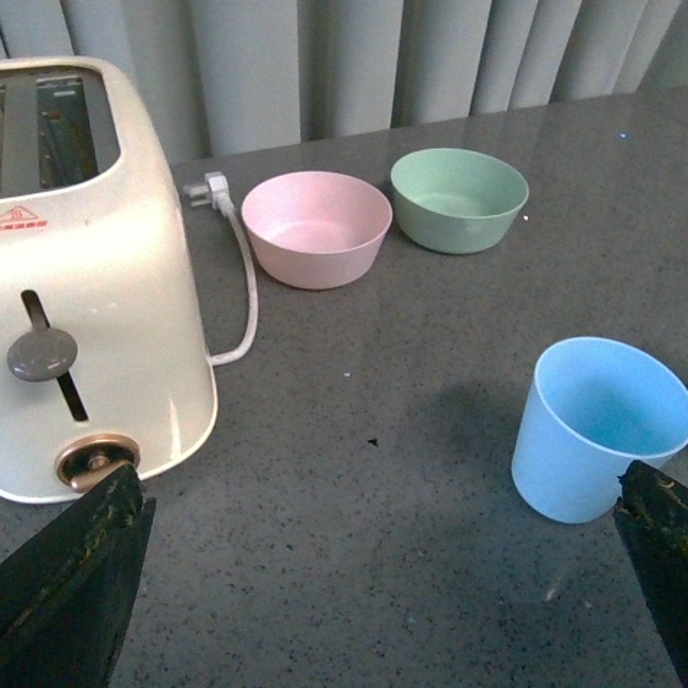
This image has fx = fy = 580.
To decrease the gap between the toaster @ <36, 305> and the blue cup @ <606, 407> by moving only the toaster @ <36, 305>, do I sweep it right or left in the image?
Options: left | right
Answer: right
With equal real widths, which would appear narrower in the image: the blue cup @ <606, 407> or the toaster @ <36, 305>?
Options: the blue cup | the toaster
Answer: the blue cup
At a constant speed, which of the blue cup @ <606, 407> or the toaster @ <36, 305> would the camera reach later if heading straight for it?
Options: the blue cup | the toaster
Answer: the blue cup
